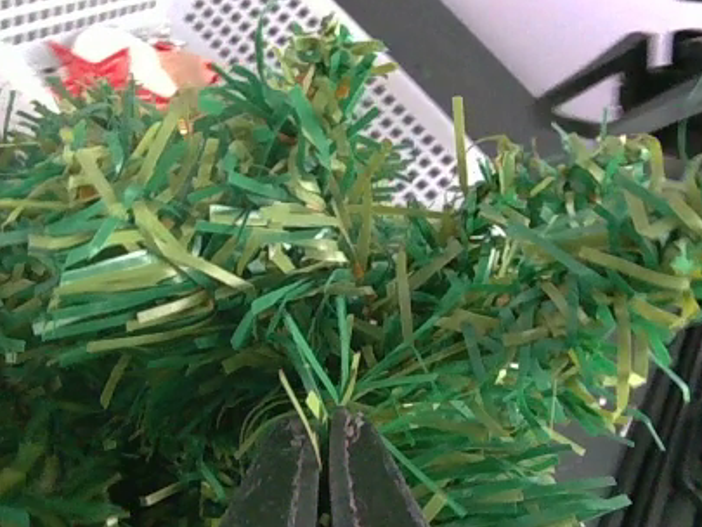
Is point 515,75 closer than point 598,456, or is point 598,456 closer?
point 598,456

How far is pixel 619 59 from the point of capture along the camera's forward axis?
14.68 inches

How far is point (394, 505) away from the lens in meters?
0.069

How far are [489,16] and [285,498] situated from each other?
0.937m

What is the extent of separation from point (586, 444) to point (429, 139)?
0.909 ft

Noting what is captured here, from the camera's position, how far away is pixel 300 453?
0.081 metres

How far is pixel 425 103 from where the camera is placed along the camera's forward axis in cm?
49.6

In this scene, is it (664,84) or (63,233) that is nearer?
(63,233)

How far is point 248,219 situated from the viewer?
0.388 feet

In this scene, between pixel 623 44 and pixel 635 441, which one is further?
pixel 635 441

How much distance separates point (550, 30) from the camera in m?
0.881

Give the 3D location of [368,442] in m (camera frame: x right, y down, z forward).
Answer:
(0.002, 0.022, 0.084)

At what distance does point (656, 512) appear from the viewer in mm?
563

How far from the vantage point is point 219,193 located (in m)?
0.118

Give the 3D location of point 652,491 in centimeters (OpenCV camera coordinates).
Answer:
(24.6, 18.6, 57.4)

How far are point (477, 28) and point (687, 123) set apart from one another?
2.153ft

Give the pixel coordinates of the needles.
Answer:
(203,250)

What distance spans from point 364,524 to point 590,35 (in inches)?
35.65
